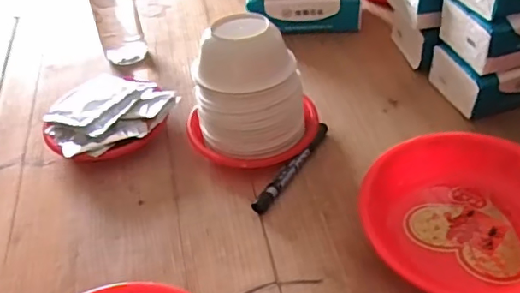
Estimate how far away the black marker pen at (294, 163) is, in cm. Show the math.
Edges: (326, 124), (255, 211)
Actual size parallel to the image plane ≈ 11.8 cm
Size in pixels = √((326 − 255)² + (211 − 124)²) = 112 px
Focal length ≈ 560 px
Depth = focal length × actual size ÷ size in pixels = 560 × 11.8 ÷ 112 = 59.0 cm
